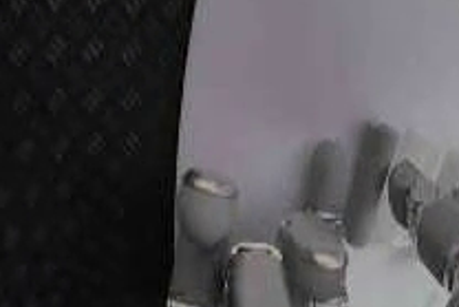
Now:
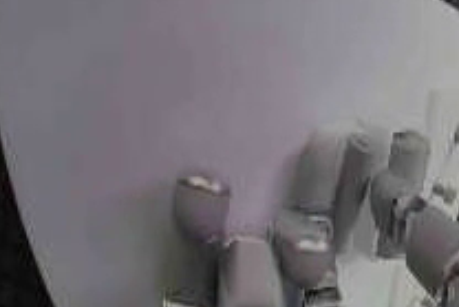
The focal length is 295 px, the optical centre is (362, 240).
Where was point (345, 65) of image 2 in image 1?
[450, 85]
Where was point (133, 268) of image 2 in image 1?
[264, 144]
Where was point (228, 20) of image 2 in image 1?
[390, 7]
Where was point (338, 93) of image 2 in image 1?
[440, 104]
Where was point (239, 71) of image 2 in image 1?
[386, 47]
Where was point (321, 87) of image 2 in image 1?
[430, 92]
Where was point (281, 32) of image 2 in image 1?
[418, 35]
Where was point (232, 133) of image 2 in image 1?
[368, 88]
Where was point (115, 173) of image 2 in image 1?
[285, 62]
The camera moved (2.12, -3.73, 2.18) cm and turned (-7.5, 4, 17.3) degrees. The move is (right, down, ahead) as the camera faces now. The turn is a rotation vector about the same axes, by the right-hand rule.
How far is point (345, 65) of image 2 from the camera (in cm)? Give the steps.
In image 1: (450, 85)
Lens distortion: too large to triangulate
Estimated depth ~ 12.6 cm
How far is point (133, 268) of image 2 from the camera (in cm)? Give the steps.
In image 1: (264, 144)
Lens distortion: too large to triangulate
Estimated depth ~ 8.1 cm
